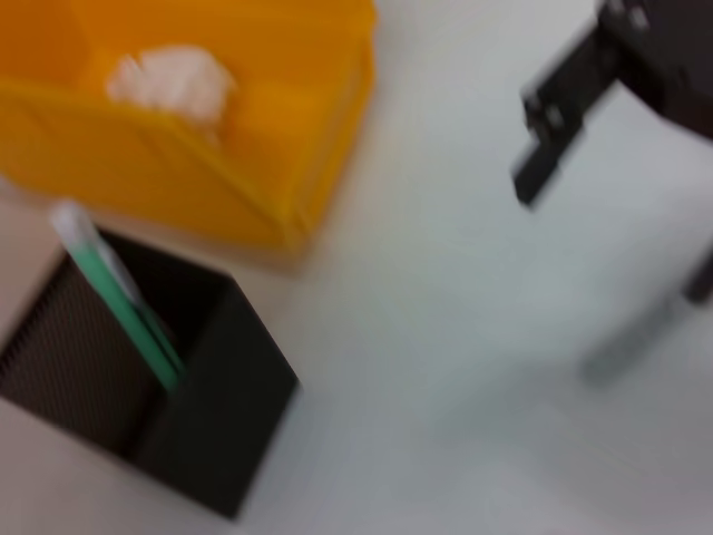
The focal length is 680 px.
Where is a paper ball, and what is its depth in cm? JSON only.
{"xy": [173, 85], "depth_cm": 37.9}
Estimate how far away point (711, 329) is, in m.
0.323
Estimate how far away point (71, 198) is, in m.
0.413
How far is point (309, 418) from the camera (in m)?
0.332
